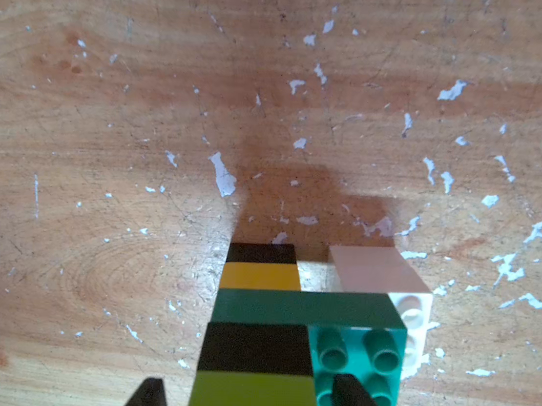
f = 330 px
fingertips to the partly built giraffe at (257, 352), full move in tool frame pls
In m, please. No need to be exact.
right by 0.00 meters, then up by 0.01 meters, then forward by 0.00 meters
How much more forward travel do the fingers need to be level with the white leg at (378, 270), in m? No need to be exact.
0.05 meters
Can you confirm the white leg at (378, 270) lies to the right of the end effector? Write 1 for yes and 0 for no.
1
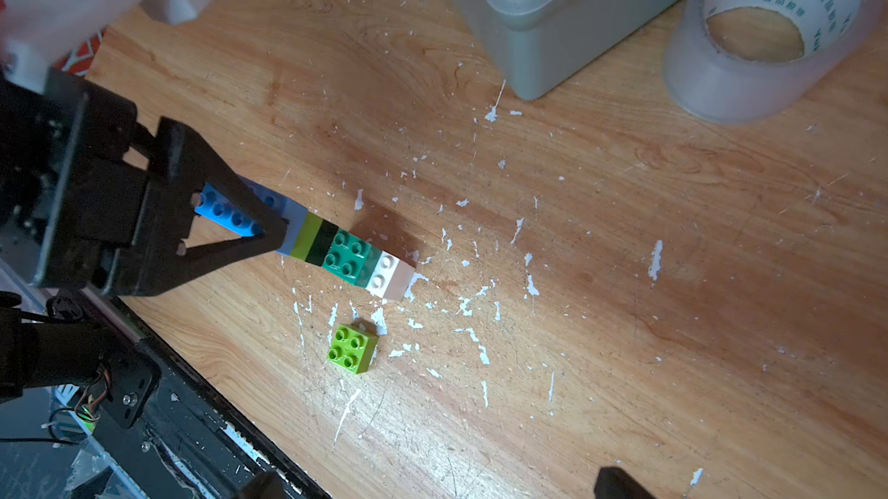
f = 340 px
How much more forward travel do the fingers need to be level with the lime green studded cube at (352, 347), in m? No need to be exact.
0.18 meters
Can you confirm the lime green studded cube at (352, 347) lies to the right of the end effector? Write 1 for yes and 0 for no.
0
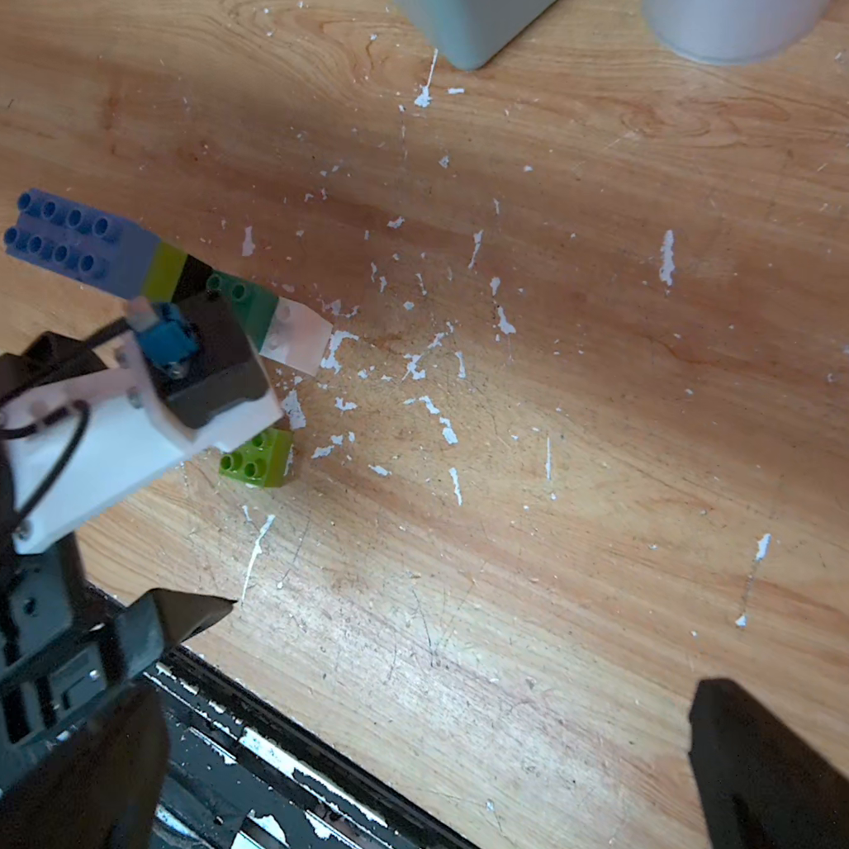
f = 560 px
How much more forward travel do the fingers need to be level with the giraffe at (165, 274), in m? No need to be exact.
0.20 meters
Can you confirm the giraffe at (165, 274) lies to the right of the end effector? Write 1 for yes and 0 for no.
0
